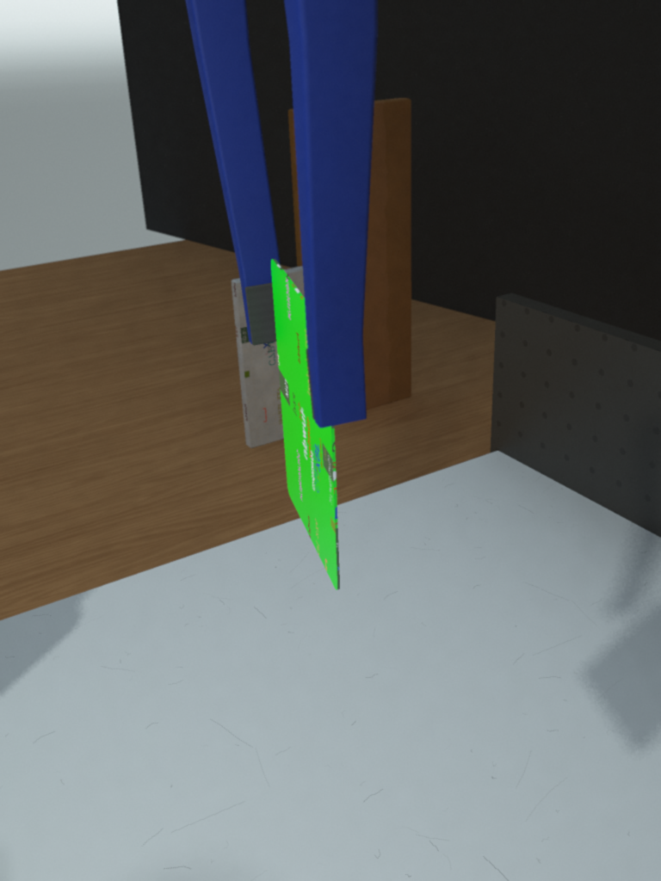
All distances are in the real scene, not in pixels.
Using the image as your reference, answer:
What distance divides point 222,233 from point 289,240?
570 millimetres

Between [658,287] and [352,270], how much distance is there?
9.616 feet

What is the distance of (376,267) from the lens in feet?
8.43

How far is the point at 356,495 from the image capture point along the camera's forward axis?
225.4cm

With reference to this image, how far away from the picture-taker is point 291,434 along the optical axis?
0.28m

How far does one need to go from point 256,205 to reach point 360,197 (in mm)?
91

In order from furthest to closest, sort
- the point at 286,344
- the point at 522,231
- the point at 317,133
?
the point at 522,231, the point at 286,344, the point at 317,133

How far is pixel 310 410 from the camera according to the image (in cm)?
25.0

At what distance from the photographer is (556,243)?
10.283 feet

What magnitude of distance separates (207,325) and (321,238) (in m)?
3.43

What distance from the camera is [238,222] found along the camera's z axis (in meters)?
0.27

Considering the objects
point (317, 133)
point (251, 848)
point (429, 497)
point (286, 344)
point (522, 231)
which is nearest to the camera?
point (317, 133)

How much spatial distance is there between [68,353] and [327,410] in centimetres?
328.2

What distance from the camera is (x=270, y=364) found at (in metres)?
2.46

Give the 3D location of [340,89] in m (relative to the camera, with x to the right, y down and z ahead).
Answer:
(0.002, -0.068, 0.173)

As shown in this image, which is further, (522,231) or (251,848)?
(522,231)

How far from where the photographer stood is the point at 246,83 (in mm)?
266

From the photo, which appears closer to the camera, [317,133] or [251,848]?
[317,133]

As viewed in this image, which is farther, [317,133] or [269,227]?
[269,227]

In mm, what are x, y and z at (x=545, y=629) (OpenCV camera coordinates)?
(160, 141, 662)

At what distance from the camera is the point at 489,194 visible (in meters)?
3.29

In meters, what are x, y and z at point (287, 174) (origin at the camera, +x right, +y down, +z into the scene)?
(-0.202, -1.237, 4.132)

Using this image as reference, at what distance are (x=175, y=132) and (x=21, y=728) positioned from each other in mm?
4560
